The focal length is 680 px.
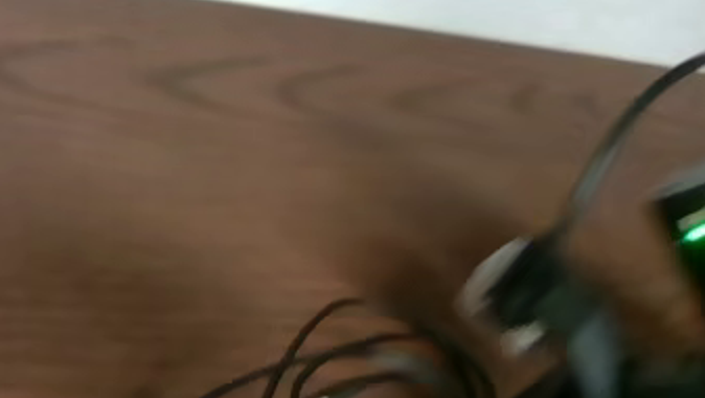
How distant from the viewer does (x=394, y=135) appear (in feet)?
1.902

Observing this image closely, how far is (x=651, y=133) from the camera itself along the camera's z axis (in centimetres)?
71.7

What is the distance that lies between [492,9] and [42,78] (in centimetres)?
41.4

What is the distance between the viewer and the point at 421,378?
0.444 metres

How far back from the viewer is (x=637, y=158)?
678 mm

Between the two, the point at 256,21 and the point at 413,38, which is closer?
the point at 256,21

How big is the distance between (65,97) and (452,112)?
0.315 meters

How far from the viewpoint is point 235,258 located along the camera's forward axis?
45.7 centimetres

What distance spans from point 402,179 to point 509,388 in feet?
0.609

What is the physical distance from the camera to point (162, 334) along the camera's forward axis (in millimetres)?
410

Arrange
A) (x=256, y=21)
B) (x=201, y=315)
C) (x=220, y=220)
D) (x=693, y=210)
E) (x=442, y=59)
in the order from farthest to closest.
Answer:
(x=442, y=59), (x=256, y=21), (x=220, y=220), (x=201, y=315), (x=693, y=210)

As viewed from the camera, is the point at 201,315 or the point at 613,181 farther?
the point at 613,181

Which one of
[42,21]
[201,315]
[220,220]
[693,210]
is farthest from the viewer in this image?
[42,21]

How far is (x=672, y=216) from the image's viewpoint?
0.229 metres

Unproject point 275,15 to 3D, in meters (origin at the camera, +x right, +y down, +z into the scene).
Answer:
(-0.066, -0.162, 0.621)

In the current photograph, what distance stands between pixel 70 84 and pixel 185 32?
10.7cm

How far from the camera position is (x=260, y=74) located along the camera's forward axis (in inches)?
22.44

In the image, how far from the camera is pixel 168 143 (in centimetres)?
49.7

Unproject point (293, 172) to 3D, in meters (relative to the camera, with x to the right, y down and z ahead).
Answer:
(-0.042, -0.019, 0.517)

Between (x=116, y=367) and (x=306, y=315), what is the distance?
0.117m

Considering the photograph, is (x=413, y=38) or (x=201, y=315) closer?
(x=201, y=315)

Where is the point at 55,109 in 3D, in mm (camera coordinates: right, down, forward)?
(-196, -59, 484)

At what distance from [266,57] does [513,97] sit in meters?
0.247
